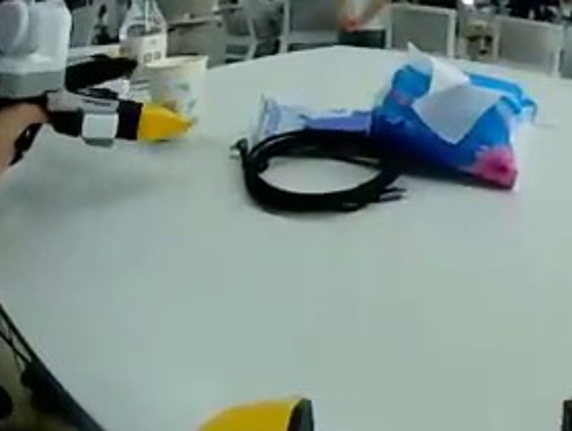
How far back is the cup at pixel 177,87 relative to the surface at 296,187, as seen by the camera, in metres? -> The additional distance from the camera to the cup at pixel 177,87, beyond the surface at 296,187, is 0.081 m.
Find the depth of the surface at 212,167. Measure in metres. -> Along the camera's viewing axis, the surface at 212,167 is 0.415 m out.
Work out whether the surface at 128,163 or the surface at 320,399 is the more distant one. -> In this photo, of the surface at 128,163 and the surface at 320,399, the more distant one is the surface at 128,163.
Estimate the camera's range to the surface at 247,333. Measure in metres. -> The surface at 247,333 appears at a camera distance of 0.214 m.
